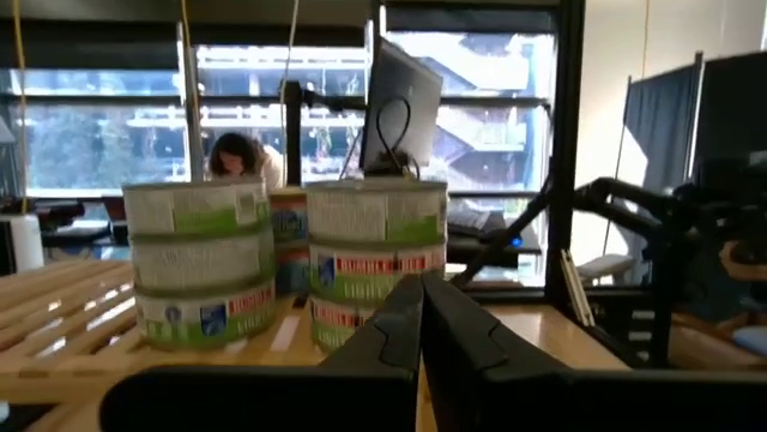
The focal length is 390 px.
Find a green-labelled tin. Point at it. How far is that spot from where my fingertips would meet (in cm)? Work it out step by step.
Where the fingertips would meet: at (422, 288), depth ≈ 11.0 cm
Green-labelled tin: at (204, 323), depth ≈ 21.6 cm
Forward = object depth - fingertip depth = 21.6 - 11.0 = 10.6 cm
Right of the fingertips ≈ -11.2 cm
Down from the fingertips ≈ 3.9 cm
Distance = √(forward² + right² + down²) = √(10.6² + (-11.2)² + 3.9²) = 15.9 cm
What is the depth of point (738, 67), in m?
2.331
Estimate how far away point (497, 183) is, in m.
3.587
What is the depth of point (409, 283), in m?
0.095
